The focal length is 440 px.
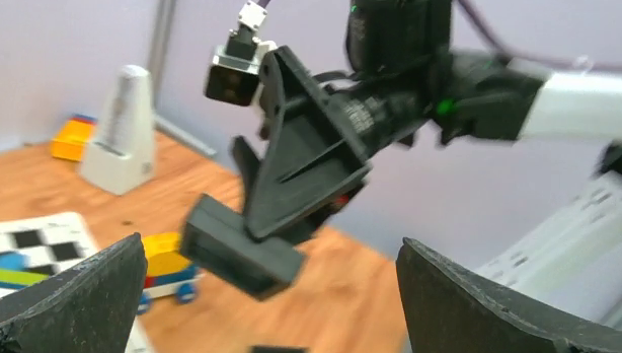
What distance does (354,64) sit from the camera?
346 millimetres

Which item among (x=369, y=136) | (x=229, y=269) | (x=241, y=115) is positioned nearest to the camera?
(x=229, y=269)

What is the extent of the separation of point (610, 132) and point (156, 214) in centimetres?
59.9

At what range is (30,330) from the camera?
2.86 inches

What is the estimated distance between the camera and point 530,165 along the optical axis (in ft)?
2.514

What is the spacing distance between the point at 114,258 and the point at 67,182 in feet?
2.196

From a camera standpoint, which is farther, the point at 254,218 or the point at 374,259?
the point at 374,259

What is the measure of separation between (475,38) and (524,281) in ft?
1.373

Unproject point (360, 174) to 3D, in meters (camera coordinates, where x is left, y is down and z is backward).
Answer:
(-0.027, -0.001, -0.257)

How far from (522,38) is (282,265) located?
0.645 meters

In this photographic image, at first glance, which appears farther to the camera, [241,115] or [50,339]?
[241,115]

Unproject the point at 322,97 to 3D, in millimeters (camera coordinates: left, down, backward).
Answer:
(-6, -47, -270)

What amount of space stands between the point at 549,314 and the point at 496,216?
776 mm

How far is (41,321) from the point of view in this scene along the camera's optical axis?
0.251 ft

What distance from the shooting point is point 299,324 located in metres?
0.598

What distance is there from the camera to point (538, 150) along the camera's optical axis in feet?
2.479

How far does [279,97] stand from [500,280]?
0.376m

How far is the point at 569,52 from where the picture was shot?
27.45 inches

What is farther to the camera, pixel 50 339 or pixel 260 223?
pixel 260 223

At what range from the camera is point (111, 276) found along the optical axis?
112mm

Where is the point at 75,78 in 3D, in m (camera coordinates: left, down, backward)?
(0.451, -0.187, -0.805)

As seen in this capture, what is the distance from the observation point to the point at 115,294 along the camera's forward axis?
4.50 inches

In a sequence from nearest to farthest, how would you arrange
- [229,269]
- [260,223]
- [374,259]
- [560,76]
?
[260,223]
[229,269]
[560,76]
[374,259]
